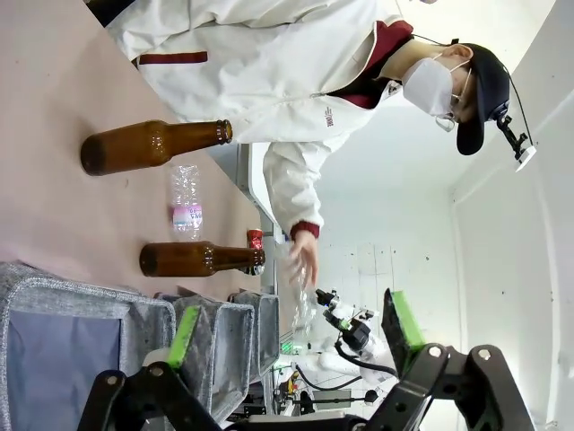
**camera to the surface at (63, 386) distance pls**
26 centimeters

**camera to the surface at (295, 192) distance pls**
82 centimeters

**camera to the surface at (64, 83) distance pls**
30 centimeters

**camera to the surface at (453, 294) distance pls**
329 centimeters

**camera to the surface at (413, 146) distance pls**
268 centimeters

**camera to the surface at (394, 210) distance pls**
365 centimeters

